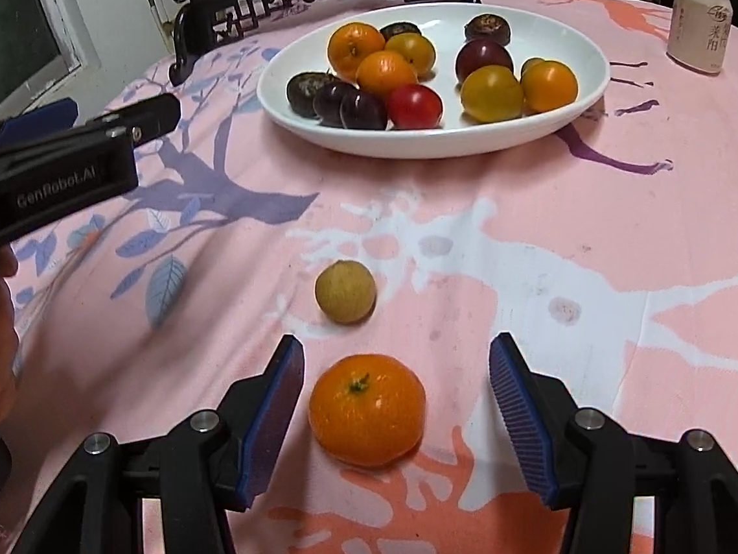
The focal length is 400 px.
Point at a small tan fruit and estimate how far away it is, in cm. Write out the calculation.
Location: (345, 292)
Endpoints: (324, 269), (370, 315)
Span in the image = sqrt((370 - 324)^2 + (315 - 269)^2) = 65 px
Actual span: about 2.6 cm
Depth = focal length * actual span / span in the image = 400 * 2.6 / 65 = 16.0 cm
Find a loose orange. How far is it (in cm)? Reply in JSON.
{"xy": [367, 409], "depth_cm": 11.0}
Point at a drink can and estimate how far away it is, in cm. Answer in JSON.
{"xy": [700, 26], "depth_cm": 25.3}
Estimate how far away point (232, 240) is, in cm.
20.5
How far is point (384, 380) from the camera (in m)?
0.117
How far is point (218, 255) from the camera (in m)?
0.198
